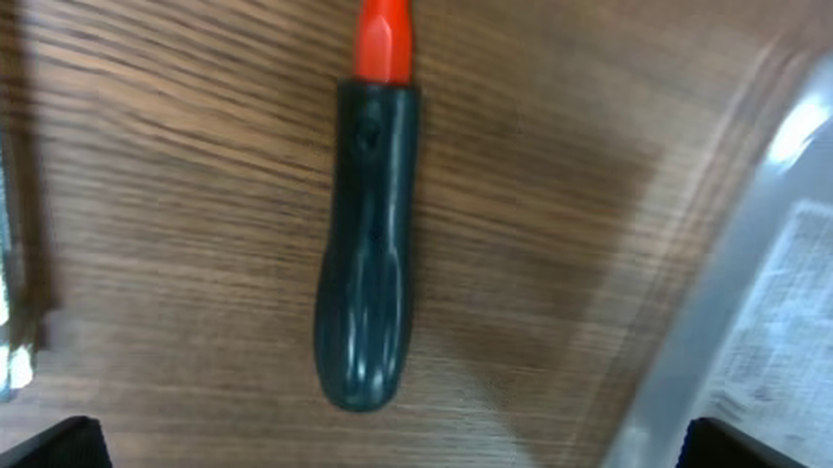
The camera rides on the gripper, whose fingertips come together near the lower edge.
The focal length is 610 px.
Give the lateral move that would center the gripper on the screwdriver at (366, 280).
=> left: 0.6 centimeters
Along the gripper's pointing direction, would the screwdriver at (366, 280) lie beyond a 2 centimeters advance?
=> yes
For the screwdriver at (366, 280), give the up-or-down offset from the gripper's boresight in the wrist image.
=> up: 0.5 centimeters
